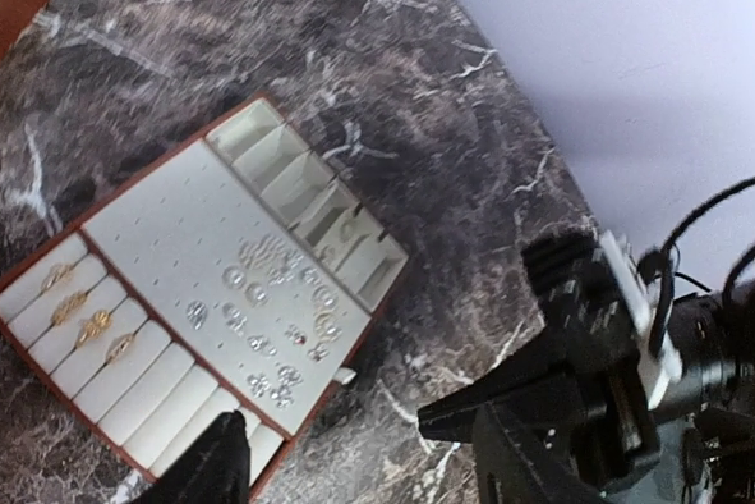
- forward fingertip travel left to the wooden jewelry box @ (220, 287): 11.3 cm
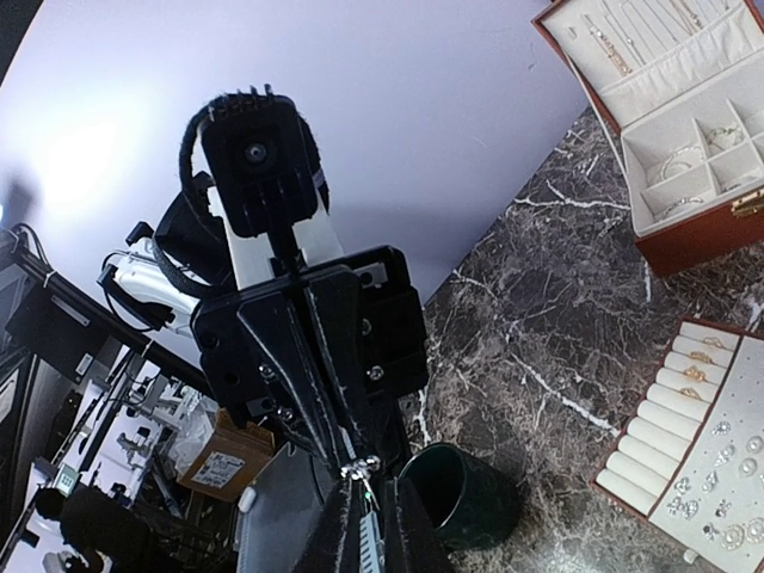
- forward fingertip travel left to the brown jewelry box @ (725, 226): 18.7 cm
